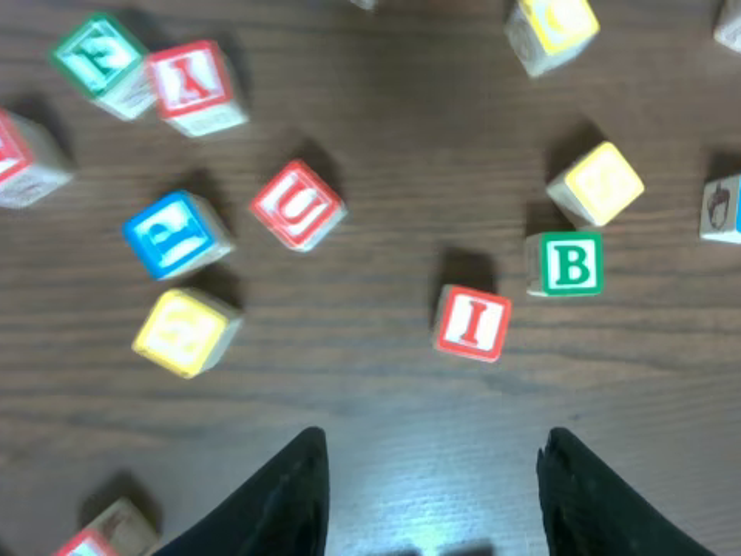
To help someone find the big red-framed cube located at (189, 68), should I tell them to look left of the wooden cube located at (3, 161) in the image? no
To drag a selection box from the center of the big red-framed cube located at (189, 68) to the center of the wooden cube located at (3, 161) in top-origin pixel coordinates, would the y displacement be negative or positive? positive
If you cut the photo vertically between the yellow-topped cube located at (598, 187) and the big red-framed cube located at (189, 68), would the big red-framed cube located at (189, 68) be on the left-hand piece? yes
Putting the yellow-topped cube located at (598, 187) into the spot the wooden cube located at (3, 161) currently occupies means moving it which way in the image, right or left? left
